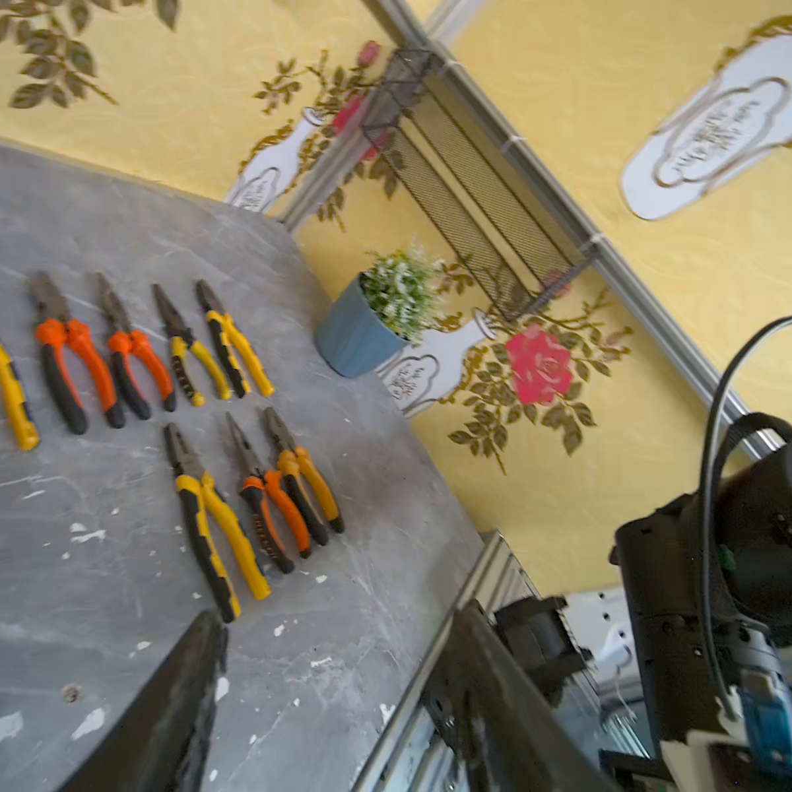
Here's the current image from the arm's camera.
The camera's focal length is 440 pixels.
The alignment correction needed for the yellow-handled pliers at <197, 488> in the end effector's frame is 122 mm left and 175 mm down.
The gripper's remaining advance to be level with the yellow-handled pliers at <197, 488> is 258 mm.
